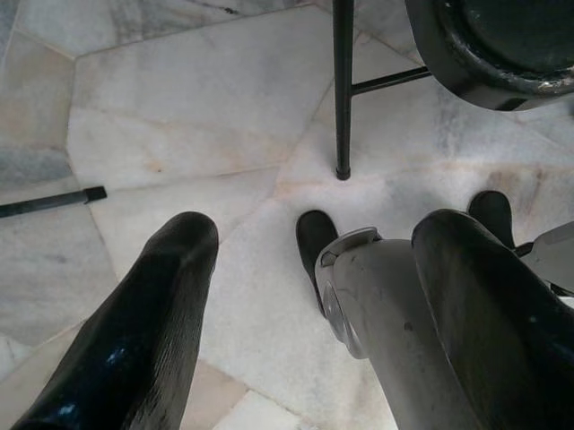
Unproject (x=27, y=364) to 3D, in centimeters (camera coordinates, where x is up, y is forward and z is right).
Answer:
(-25.7, 62.8, -45.2)

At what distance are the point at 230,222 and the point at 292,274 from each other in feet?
0.452

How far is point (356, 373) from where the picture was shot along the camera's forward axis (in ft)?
2.025

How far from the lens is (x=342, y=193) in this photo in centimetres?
60.8

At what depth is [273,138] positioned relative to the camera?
1.987 feet

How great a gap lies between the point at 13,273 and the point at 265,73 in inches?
21.80

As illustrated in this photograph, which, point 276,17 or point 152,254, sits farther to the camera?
point 276,17

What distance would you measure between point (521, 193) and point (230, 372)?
0.586 meters

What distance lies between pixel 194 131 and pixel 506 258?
0.592 metres

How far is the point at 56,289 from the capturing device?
0.620 metres

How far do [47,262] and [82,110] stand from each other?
0.269m

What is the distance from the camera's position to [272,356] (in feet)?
2.035

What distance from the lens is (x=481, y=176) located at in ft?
1.982

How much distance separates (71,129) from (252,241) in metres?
0.364

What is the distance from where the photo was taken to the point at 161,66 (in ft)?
1.983

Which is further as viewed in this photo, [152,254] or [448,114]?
[448,114]

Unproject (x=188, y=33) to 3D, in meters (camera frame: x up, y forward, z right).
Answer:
(0.309, 0.601, -0.163)

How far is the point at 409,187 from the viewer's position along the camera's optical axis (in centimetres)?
60.7

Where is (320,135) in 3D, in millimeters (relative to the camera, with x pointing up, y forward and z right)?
(137, 603, 59)

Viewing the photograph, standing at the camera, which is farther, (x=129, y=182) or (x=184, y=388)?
(x=129, y=182)

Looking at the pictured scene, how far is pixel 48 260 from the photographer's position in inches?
24.33
